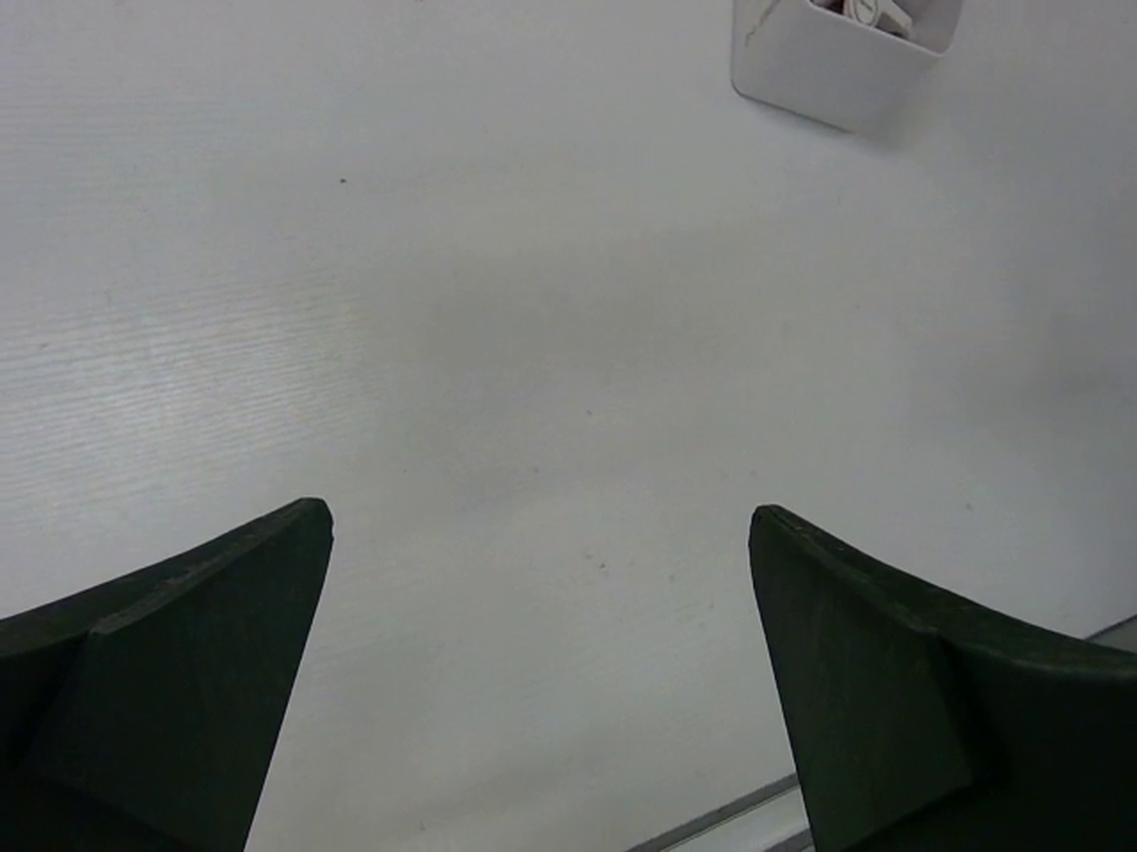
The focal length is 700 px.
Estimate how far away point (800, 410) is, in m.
0.372
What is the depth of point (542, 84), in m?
0.368
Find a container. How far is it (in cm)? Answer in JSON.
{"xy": [826, 63], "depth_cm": 37.6}
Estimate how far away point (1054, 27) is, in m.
0.510
